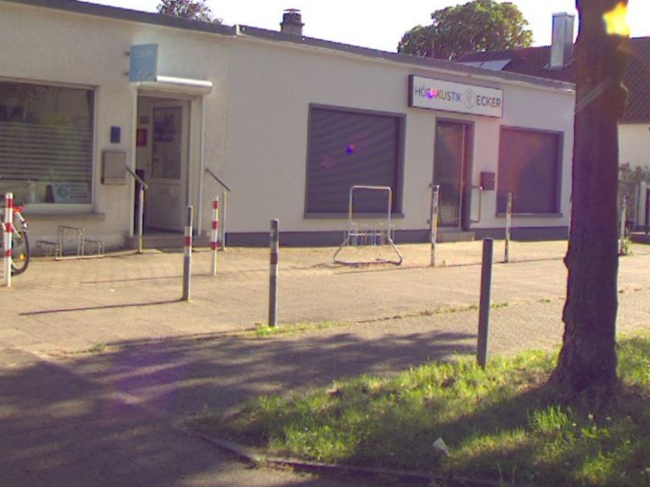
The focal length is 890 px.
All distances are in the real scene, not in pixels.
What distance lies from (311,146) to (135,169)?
126 inches

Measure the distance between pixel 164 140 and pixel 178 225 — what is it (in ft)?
5.33

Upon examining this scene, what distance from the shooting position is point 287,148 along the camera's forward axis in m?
15.1

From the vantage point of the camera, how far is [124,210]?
12952mm

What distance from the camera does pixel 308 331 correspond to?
7.73 metres

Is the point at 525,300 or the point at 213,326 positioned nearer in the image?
the point at 213,326

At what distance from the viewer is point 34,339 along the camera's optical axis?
6636mm

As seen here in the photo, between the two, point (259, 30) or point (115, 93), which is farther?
point (259, 30)

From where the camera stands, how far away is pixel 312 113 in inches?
607

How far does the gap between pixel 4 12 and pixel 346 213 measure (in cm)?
705

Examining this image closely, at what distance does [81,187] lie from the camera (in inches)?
503

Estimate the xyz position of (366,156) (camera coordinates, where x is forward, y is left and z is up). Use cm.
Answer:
(1663, -75, 157)

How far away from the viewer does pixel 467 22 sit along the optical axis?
7483 cm

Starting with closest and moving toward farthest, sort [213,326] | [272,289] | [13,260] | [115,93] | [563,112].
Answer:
[213,326]
[272,289]
[13,260]
[115,93]
[563,112]

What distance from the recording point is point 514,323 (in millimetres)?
8722

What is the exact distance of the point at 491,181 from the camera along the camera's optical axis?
62.5 feet

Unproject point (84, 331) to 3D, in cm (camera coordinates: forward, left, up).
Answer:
(693, 191, -68)

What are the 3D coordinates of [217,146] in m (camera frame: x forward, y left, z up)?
(13.98, 1.73, 1.48)

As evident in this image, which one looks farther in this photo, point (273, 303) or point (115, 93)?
point (115, 93)

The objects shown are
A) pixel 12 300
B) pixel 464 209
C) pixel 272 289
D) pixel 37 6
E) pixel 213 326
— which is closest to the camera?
pixel 213 326

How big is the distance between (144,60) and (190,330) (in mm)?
6171

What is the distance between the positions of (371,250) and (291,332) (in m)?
7.35

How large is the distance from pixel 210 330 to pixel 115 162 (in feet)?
19.3
